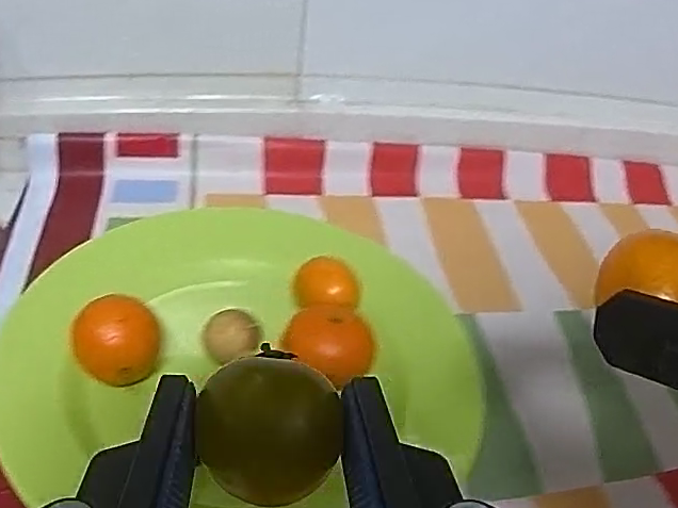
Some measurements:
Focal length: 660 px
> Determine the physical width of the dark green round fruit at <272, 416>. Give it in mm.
26
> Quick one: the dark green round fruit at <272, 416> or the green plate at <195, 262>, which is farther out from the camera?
green plate
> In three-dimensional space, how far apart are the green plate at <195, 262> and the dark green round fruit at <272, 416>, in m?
0.243
